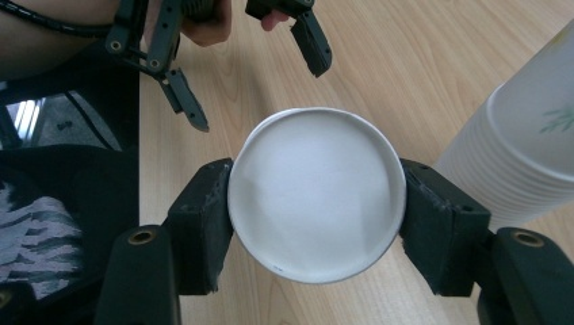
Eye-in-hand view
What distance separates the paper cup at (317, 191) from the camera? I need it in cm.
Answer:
9.0 cm
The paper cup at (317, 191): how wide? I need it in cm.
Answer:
5.3 cm
